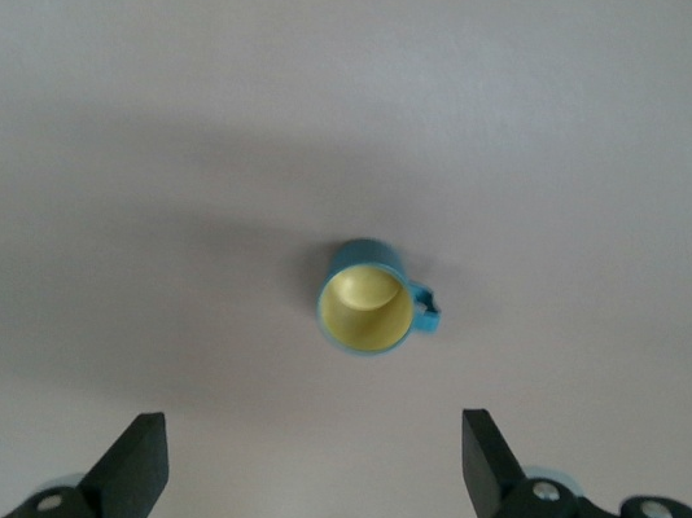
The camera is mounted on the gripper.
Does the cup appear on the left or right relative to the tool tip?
right

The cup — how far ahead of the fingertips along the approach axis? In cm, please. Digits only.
33.5

